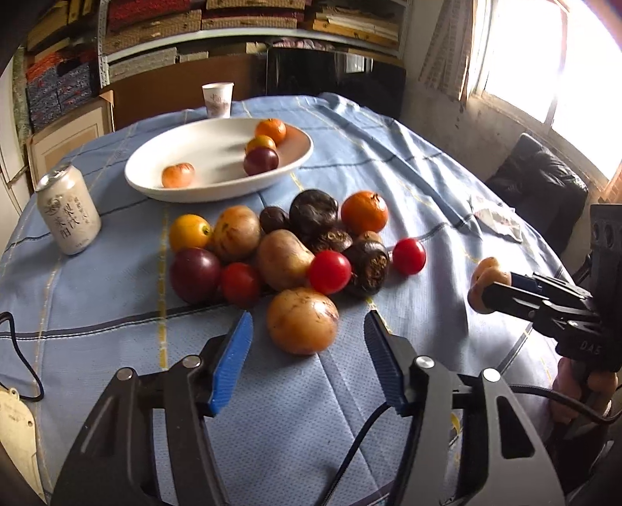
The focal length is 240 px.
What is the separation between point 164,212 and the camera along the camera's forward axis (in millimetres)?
227

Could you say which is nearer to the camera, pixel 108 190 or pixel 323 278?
pixel 323 278

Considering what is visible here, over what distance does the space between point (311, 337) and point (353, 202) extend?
0.443 ft

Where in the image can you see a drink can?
(67, 209)

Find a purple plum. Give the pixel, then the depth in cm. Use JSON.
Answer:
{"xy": [194, 275], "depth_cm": 14.8}

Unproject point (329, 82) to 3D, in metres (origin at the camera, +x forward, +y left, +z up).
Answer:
(1.125, -0.128, 1.013)

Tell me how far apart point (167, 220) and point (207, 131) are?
223 millimetres

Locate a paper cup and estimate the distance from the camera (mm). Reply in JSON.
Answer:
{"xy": [218, 100], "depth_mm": 417}

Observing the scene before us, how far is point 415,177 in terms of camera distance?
32.9 cm

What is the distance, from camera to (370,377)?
13.6cm

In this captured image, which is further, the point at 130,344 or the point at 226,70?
the point at 226,70

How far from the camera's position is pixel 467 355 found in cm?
14.1

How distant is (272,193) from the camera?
0.260 metres

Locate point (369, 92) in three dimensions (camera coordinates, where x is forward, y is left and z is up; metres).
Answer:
(1.246, -0.399, 1.064)

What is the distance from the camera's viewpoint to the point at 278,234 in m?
0.163

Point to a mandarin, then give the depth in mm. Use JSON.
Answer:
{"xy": [365, 212], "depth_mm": 211}

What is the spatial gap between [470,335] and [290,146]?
32.4 centimetres

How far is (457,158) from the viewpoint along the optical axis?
49.24 inches

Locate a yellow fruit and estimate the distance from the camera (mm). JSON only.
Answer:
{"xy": [189, 232], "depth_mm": 168}

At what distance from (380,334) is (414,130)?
5.967 feet

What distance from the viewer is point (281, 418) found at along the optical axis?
11.4cm

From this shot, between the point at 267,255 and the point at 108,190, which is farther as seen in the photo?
the point at 108,190

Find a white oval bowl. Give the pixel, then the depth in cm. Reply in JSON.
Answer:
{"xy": [202, 143], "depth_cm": 33.5}
